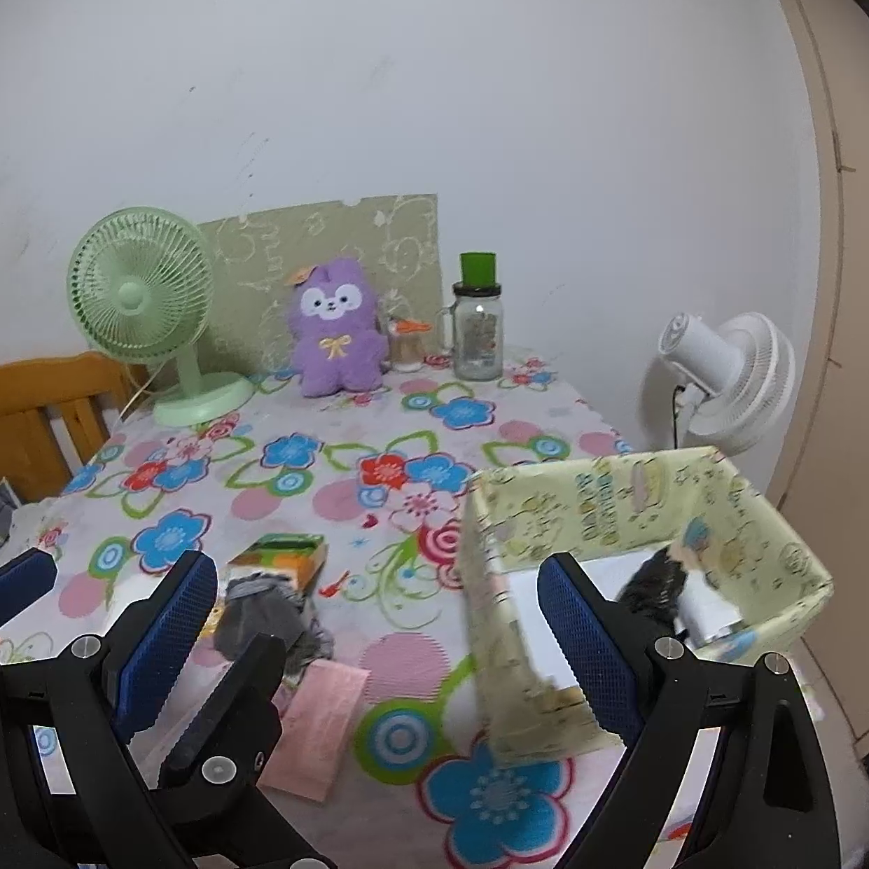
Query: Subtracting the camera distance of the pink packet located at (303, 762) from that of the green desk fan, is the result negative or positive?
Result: Positive.
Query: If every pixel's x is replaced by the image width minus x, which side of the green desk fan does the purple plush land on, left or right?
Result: Left.
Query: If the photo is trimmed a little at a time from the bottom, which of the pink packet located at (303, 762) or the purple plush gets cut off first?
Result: The pink packet.
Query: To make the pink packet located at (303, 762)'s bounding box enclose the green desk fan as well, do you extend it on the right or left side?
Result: Left.
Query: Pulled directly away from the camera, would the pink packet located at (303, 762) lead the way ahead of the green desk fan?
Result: No.
